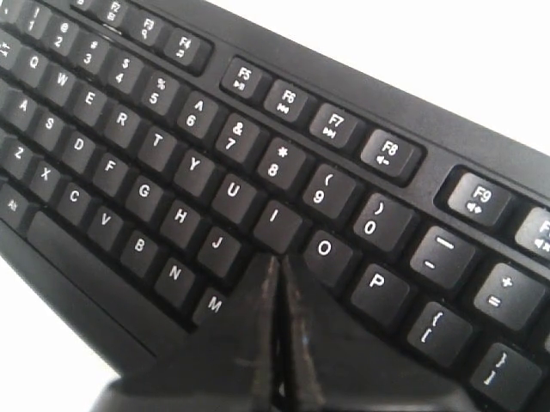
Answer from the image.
Input: Compute the depth of pixel x=547, y=336 in camera coordinates.
A. 1.2 centimetres B. 2.5 centimetres C. 11.2 centimetres D. 5.3 centimetres
Output: C
Input: What's the 3D distance pixel x=229, y=43 to pixel x=168, y=43?
A. 2.5 centimetres B. 4.1 centimetres
Output: A
Input: pixel x=168, y=43 vs pixel x=359, y=153, which is further away
A. pixel x=168, y=43 B. pixel x=359, y=153
Output: A
Input: I need to know which is nearer the camera, pixel x=451, y=349 or pixel x=250, y=234.
A. pixel x=250, y=234 B. pixel x=451, y=349
Output: B
